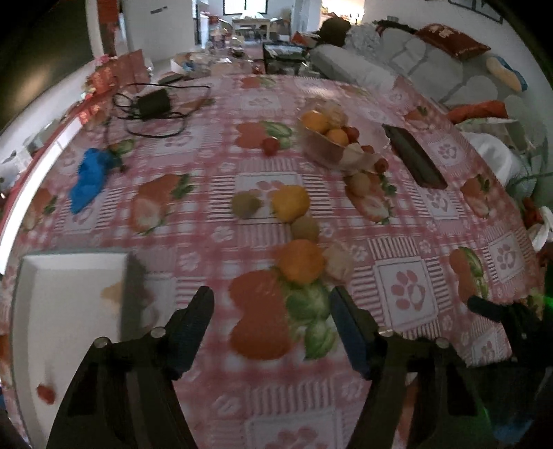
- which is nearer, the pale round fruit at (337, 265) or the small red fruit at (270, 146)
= pale round fruit
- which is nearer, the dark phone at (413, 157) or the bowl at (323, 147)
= bowl
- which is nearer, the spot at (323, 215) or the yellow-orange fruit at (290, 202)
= yellow-orange fruit at (290, 202)
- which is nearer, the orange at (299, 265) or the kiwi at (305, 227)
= orange
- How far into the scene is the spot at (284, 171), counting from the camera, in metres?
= 0.241
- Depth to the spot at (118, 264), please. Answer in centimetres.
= 15.3
